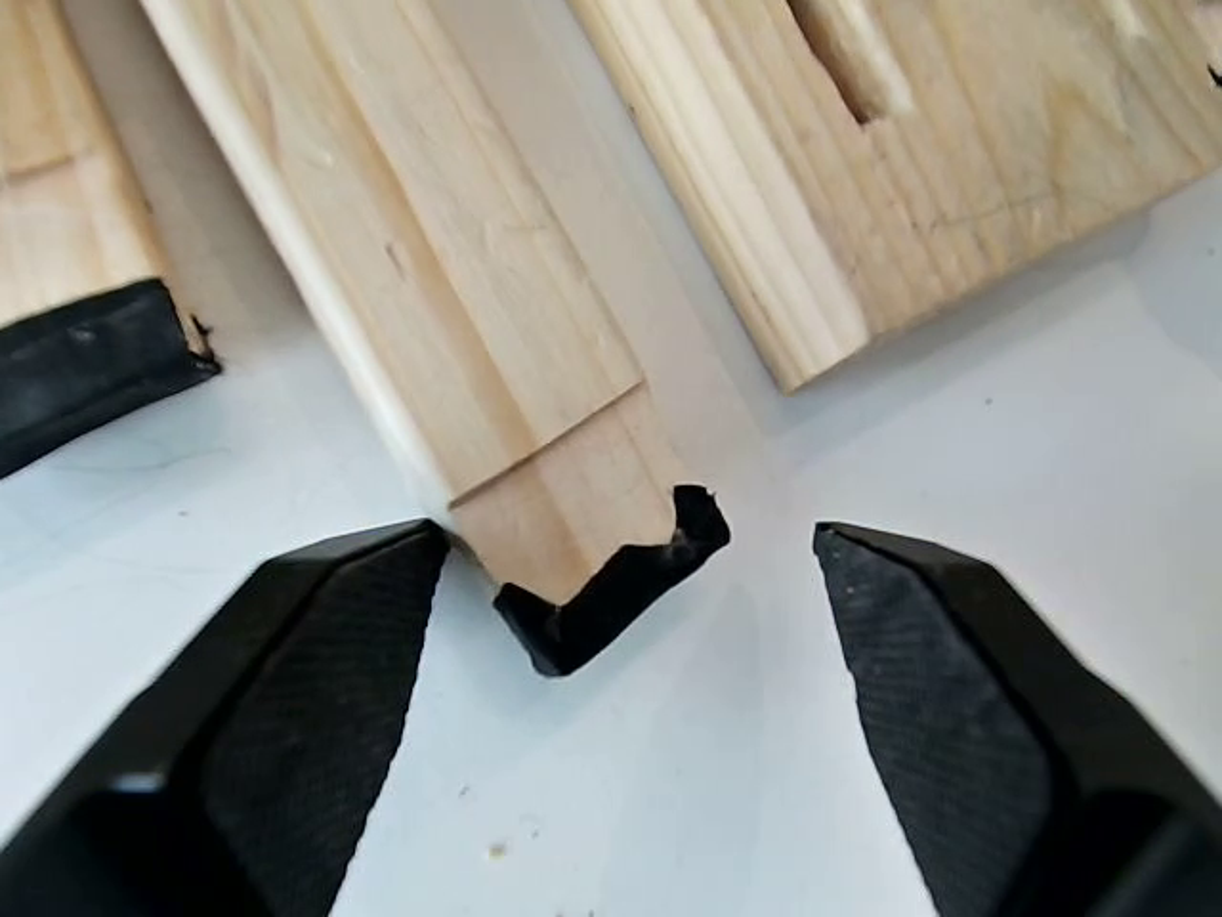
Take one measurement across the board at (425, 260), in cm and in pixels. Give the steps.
Physical size: about 4.3 cm
Edge pixels: (319, 322), (541, 194)
Size in pixels = sqrt((541 - 319)^2 + (322 - 194)^2) = 256 px
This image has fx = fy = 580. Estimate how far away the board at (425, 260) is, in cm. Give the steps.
Distance = focal length * physical size / size in pixels = 580 * 4.3 / 256 = 9.7 cm
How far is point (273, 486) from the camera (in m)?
0.10
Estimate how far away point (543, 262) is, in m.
0.10
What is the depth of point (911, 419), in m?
0.14
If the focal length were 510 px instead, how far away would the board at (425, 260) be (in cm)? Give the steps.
Distance = focal length * physical size / size in pixels = 510 * 4.3 / 256 = 8.6 cm
